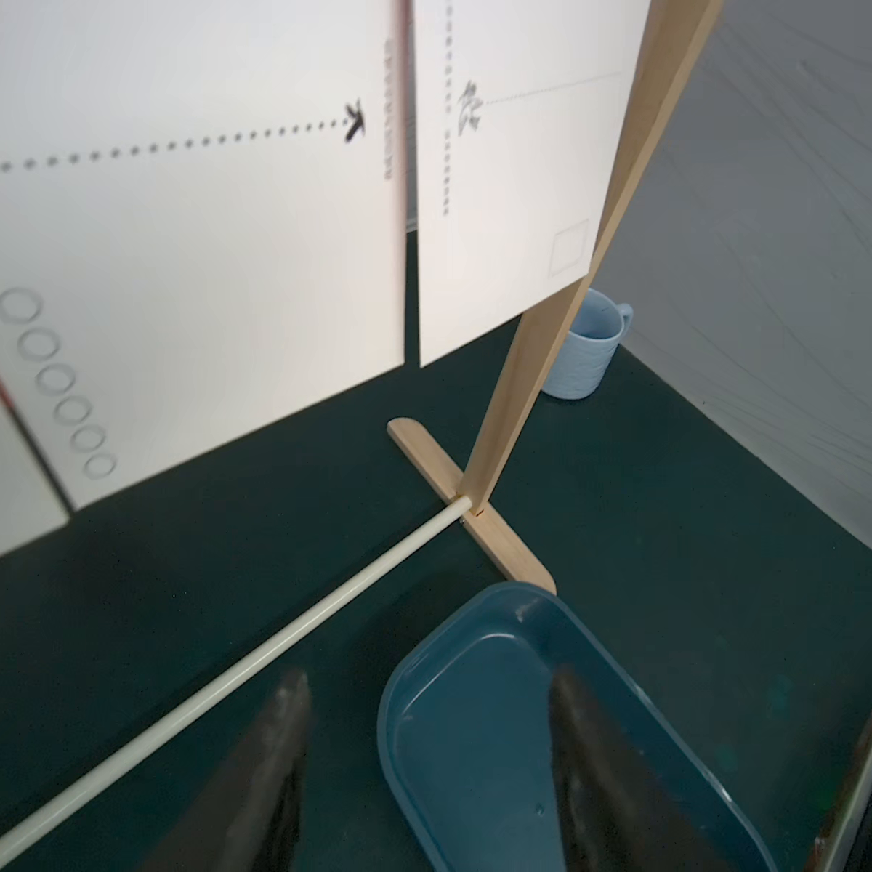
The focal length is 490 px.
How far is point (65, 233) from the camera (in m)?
0.094
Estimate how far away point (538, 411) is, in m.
0.558
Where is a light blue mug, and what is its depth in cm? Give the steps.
Position in the image: (602, 319)
Edges: (566, 399), (612, 301)
Apparent span = √((612 − 566)² + (399 − 301)²) = 108 px
Actual span ≈ 12.0 cm
Distance = focal length × actual span / apparent span = 490 × 12.0 / 108 = 54.4 cm
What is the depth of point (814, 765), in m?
0.384
